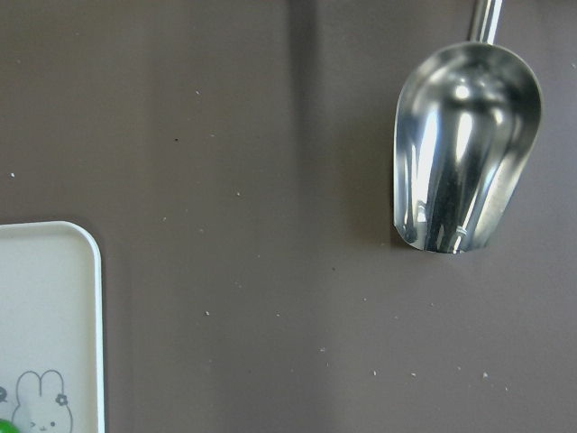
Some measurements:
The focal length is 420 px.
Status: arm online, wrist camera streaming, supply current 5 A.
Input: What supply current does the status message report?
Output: The status message reports a supply current of 5 A.
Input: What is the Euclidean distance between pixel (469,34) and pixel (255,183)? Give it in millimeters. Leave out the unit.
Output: 208
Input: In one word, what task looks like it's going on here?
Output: Scooping
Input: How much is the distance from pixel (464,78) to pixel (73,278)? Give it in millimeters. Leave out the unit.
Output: 342
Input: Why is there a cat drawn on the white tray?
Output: It's a bunny, not a cat
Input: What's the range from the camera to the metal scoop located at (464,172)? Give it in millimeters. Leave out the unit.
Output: 301
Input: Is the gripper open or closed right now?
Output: Can't tell, no gripper visible
